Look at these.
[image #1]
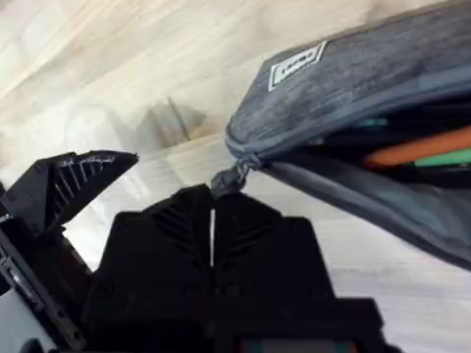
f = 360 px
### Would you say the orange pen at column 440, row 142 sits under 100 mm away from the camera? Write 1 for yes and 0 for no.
0

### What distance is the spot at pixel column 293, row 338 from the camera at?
The camera's distance to the spot at pixel column 293, row 338 comes out to 94 mm.

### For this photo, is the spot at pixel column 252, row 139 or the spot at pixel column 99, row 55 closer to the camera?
In this photo, of the spot at pixel column 252, row 139 and the spot at pixel column 99, row 55, the one closer to the camera is the spot at pixel column 252, row 139.

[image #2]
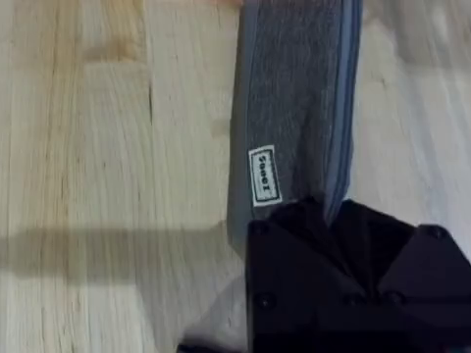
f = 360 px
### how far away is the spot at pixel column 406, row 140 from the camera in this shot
The spot at pixel column 406, row 140 has a depth from the camera of 318 mm.

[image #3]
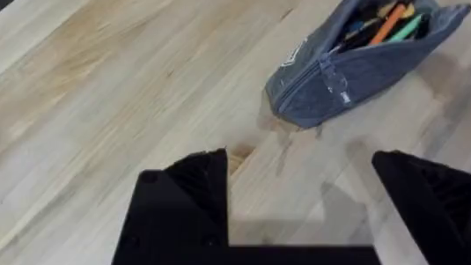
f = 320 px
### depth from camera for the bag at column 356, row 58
From the viewpoint of this photo, the bag at column 356, row 58 is 311 mm away.

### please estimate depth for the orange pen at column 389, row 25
The camera sees the orange pen at column 389, row 25 at a depth of 374 mm.

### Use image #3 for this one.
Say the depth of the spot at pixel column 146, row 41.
The spot at pixel column 146, row 41 appears at a camera distance of 425 mm.

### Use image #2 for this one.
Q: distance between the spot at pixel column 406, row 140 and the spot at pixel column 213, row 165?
The distance of the spot at pixel column 406, row 140 from the spot at pixel column 213, row 165 is about 179 mm.

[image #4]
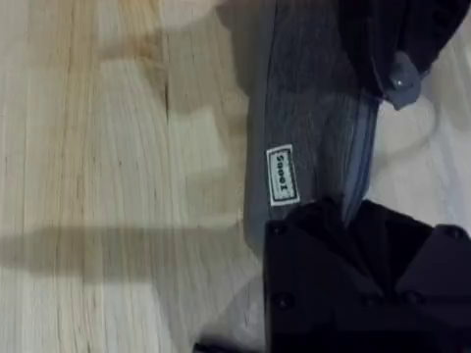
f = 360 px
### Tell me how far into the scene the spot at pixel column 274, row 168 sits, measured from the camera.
Seen from the camera, the spot at pixel column 274, row 168 lies at a depth of 231 mm.

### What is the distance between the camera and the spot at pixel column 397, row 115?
The spot at pixel column 397, row 115 has a depth from the camera of 310 mm.

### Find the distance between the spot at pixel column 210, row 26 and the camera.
The camera sees the spot at pixel column 210, row 26 at a depth of 291 mm.

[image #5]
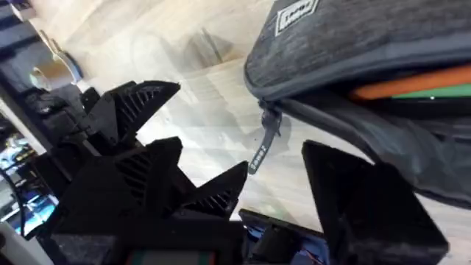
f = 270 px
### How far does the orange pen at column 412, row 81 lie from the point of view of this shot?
The image puts the orange pen at column 412, row 81 at a depth of 146 mm.

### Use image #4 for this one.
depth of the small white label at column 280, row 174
The estimated depth of the small white label at column 280, row 174 from the camera is 228 mm.

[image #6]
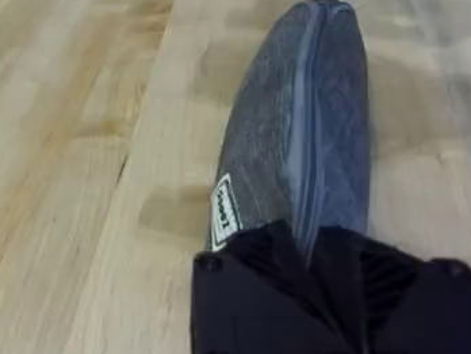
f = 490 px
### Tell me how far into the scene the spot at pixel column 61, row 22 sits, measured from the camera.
The spot at pixel column 61, row 22 appears at a camera distance of 482 mm.

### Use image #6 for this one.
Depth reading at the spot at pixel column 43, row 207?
The range from the camera to the spot at pixel column 43, row 207 is 311 mm.

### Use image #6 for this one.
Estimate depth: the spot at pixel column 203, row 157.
The estimated depth of the spot at pixel column 203, row 157 from the camera is 342 mm.

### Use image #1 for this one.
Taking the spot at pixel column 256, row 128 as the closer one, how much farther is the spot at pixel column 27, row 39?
The extra depth of the spot at pixel column 27, row 39 over the spot at pixel column 256, row 128 is 189 mm.

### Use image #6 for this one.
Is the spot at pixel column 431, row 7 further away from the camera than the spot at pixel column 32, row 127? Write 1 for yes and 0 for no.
1

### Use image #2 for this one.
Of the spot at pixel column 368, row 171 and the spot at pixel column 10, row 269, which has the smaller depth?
Measured from the camera, the closer of the spot at pixel column 368, row 171 and the spot at pixel column 10, row 269 is the spot at pixel column 10, row 269.

